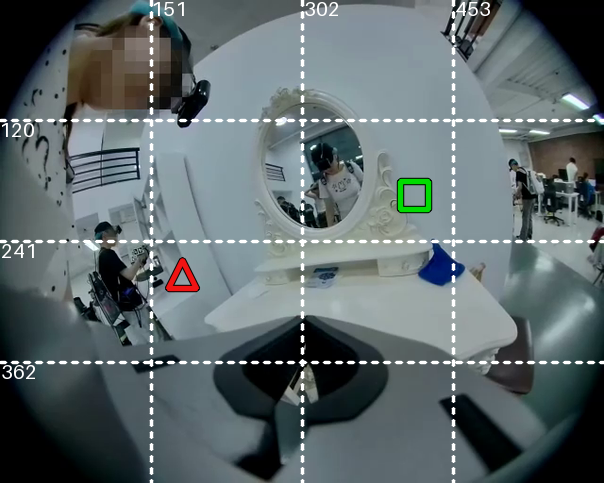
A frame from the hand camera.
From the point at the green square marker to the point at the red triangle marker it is 2.074 metres.
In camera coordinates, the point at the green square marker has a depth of 0.435 metres.
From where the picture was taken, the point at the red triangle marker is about 1.322 metres away.
